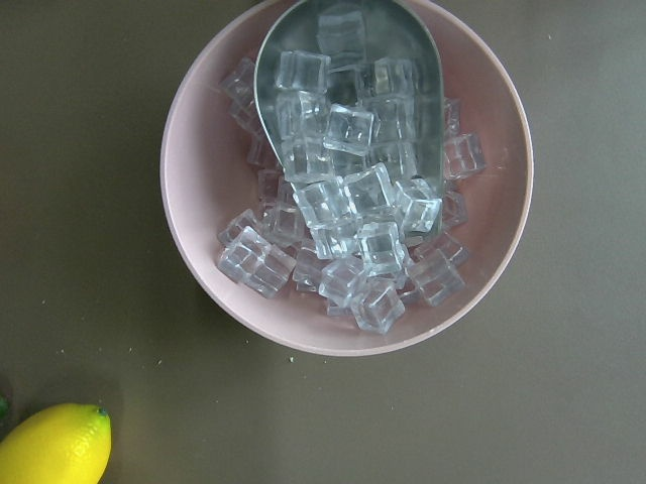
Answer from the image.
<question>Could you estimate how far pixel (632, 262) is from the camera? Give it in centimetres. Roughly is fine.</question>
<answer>That's 35 centimetres.</answer>
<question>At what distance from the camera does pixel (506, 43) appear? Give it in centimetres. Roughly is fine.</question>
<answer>I'd say 35 centimetres.</answer>
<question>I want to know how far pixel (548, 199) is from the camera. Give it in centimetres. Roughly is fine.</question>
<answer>It's about 35 centimetres away.</answer>
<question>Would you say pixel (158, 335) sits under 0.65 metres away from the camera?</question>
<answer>yep</answer>
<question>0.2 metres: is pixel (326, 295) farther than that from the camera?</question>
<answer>yep</answer>
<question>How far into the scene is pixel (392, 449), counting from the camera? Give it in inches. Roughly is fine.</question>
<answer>Somewhere near 14 inches.</answer>
